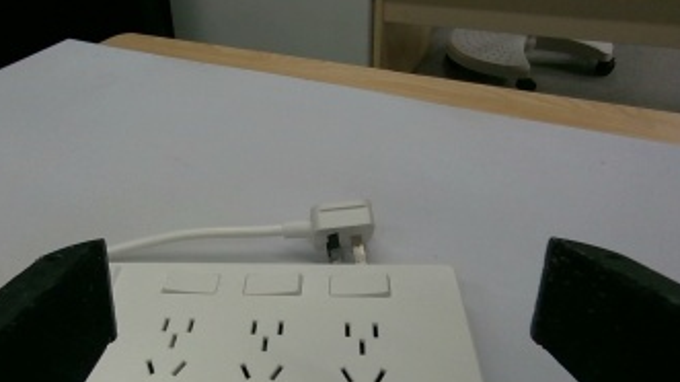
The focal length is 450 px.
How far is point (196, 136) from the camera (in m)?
0.402
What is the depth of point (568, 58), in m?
1.718
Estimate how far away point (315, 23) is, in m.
1.471
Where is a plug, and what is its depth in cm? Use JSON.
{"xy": [344, 222], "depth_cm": 25.2}
